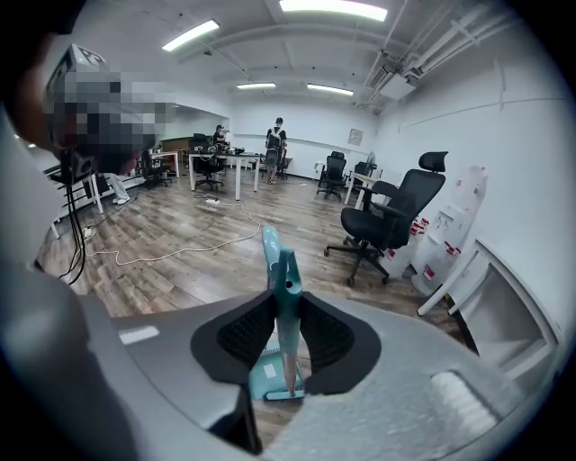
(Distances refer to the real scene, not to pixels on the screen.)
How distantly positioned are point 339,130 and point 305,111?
4.457ft

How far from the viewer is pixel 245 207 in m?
2.028

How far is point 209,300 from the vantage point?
72.7 cm

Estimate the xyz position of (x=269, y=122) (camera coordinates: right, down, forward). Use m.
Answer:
(-0.698, -3.880, 4.296)

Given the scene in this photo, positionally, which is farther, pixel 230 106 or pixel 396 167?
pixel 230 106

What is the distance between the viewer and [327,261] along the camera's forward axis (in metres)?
1.241

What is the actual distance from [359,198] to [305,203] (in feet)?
3.289

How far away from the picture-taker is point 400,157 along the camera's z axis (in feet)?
7.203

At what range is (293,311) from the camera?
0.309ft

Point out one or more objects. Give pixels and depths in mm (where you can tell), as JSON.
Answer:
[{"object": "handle", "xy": [287, 293], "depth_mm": 93}, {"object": "dustpan", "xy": [270, 378]}]

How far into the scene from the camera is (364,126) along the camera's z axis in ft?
11.903

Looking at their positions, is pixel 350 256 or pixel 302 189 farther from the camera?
pixel 302 189

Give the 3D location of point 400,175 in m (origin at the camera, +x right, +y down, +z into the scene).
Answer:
(1.975, -0.905, 1.915)

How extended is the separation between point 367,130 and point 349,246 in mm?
4576

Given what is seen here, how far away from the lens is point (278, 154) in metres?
3.386

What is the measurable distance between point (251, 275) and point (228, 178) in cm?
339.1

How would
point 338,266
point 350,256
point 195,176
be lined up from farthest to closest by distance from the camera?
point 195,176 → point 350,256 → point 338,266

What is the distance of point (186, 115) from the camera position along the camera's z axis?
4.156 meters
